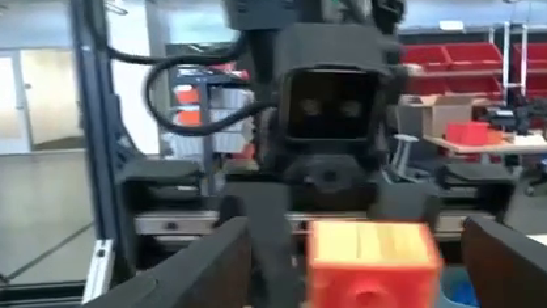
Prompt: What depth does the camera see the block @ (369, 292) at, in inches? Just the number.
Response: 4.1

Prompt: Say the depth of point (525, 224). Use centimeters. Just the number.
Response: 296.7

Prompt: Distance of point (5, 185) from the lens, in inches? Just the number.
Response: 177.1

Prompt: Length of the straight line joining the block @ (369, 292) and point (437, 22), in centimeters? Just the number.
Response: 452.0

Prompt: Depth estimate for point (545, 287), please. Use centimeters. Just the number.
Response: 6.9

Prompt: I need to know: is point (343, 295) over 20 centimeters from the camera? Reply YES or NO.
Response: NO

